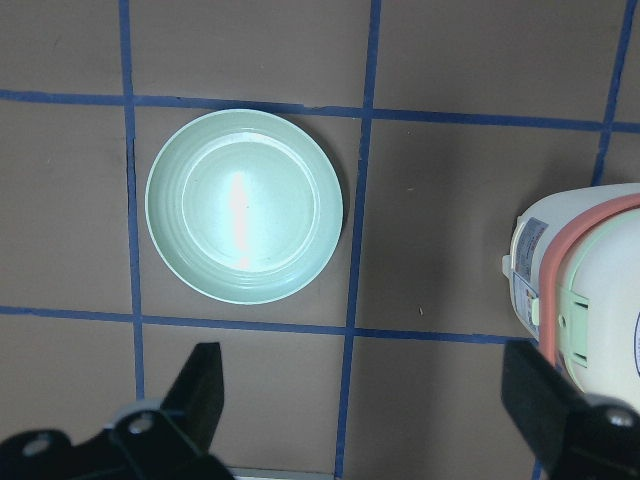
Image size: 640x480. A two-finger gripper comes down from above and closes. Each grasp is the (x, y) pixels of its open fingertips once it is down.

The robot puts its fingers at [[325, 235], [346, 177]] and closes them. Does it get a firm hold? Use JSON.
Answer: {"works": false, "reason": "slips"}

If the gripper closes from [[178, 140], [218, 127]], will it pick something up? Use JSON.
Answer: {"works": false, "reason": "too_narrow"}

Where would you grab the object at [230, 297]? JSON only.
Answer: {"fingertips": [[186, 114], [210, 153]]}

